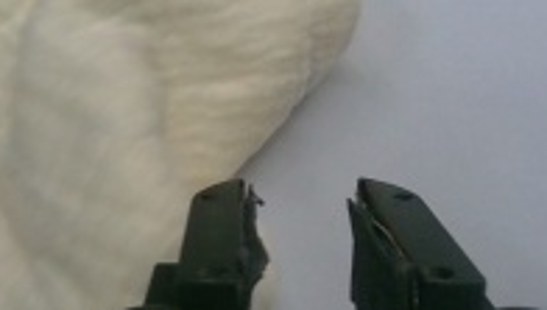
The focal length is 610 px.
The 3D distance between pixel <40, 68> and pixel <392, 261> comes to 12.3 centimeters.
In the comparison between pixel <107, 157> and pixel <380, 15>, the closer to the camera is pixel <107, 157>.
The scene depth at pixel <392, 261> is 8.2 centimeters.
The camera is separated from pixel <286, 60> by 17.4 centimeters.
Relative to the camera, pixel <347, 227> sits at a depth of 16.7 centimeters.
The direct distance between pixel <542, 194> and pixel <347, 227> works out to 5.5 centimeters.
